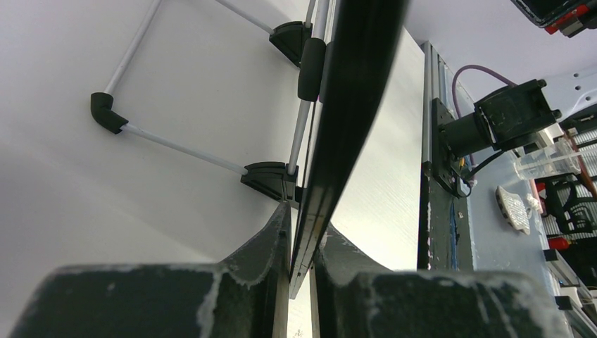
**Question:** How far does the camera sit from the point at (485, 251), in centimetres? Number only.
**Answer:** 48.9

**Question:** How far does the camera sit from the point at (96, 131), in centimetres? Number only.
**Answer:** 17.7

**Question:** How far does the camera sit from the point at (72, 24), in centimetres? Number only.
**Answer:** 18.9

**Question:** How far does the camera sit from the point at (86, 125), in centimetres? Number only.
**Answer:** 17.4

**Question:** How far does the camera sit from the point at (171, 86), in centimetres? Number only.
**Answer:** 21.9

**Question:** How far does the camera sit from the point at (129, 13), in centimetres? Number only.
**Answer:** 21.7

